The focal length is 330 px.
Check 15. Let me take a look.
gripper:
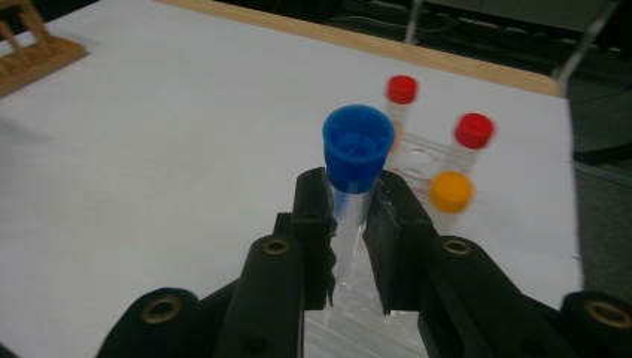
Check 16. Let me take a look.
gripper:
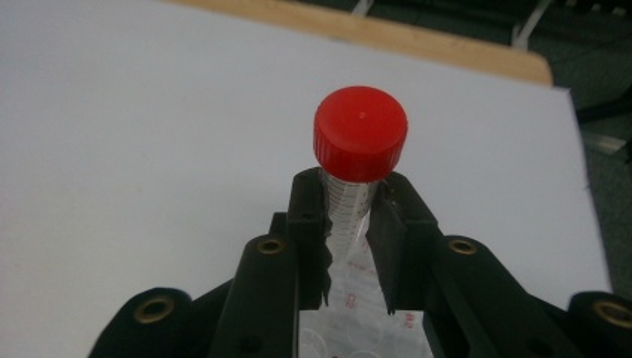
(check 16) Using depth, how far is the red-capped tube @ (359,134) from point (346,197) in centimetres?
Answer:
2.3
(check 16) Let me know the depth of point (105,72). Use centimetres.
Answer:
31.6
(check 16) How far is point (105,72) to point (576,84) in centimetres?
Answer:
165.2
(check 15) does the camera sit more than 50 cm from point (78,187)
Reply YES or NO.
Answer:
NO
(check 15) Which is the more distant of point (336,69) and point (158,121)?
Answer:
point (336,69)
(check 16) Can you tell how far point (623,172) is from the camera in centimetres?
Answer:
106.4
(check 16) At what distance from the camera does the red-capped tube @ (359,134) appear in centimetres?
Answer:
5.9
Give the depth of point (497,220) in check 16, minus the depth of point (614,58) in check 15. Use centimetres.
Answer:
-148.0
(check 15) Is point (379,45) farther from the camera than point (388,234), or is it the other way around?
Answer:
point (379,45)
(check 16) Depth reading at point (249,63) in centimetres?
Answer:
33.2
